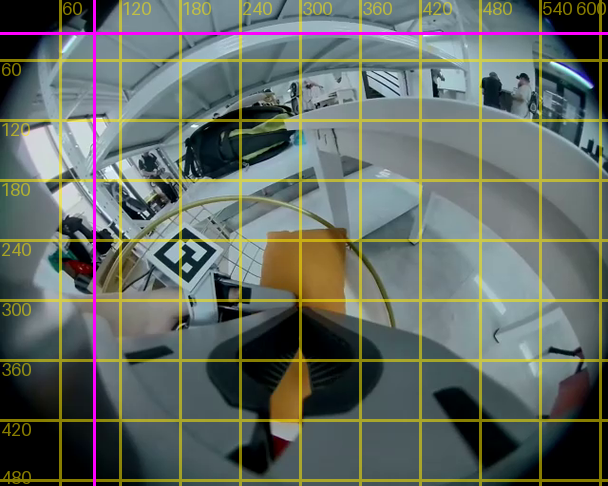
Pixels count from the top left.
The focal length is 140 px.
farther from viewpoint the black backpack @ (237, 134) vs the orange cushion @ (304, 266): black backpack
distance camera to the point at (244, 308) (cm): 14.9
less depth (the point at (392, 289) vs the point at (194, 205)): point at (194, 205)
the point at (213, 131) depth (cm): 39.2
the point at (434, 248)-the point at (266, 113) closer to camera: point at (266, 113)
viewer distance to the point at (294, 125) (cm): 22.1
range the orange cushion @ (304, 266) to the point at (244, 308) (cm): 13.0
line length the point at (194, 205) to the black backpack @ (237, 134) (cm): 30.0
